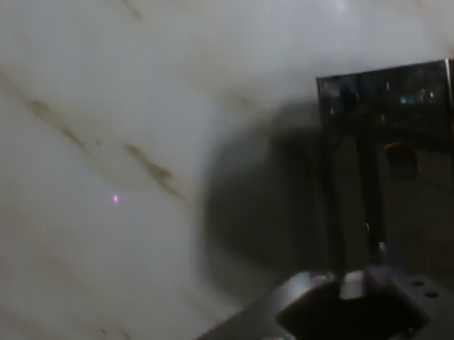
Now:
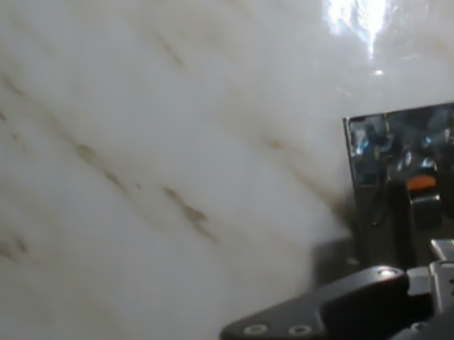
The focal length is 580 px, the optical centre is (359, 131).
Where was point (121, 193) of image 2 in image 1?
[79, 152]
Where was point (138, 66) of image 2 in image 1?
[91, 17]
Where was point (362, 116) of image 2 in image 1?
[336, 76]
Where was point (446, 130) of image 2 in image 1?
[421, 91]
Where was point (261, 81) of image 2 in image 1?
[227, 36]
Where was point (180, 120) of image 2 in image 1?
[140, 76]
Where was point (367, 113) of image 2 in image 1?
[341, 73]
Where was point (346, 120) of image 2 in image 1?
[320, 80]
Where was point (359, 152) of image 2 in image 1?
[333, 112]
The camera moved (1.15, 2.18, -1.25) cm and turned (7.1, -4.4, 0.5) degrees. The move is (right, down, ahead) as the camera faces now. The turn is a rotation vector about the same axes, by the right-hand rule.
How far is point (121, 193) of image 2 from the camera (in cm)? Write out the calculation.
In image 1: (79, 152)
Lens distortion: small
With the camera's turn undone = (79, 152) rotated by (-7.1, 4.4, -0.5) degrees = (130, 225)
Disparity in y = 225 − 193 = 32 px
Pixels from centre = 225 − 131 = 94 px
Depth = (focal length × move down − pixels from centre × move ahead) ÷ disparity = (580 × 2.18 − 94 × (-1.25)) ÷ 32 = (1264.4 − (-117.5)) ÷ 32 = 1381.9 ÷ 32 = 43.2 cm
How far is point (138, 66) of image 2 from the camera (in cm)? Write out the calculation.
In image 1: (91, 17)
Lens distortion: small
With the camera's turn undone = (91, 17) rotated by (-7.1, 4.4, -0.5) degrees = (146, 95)
Disparity in y = 95 − 66 = 29 px
Pixels from centre = 95 − 131 = -36 px
Depth = (focal length × move down − pixels from centre × move ahead) ÷ disparity = (580 × 2.18 − (-36) × (-1.25)) ÷ 29 = (1264.4 − 45) ÷ 29 = 1219.4 ÷ 29 = 42.0 cm
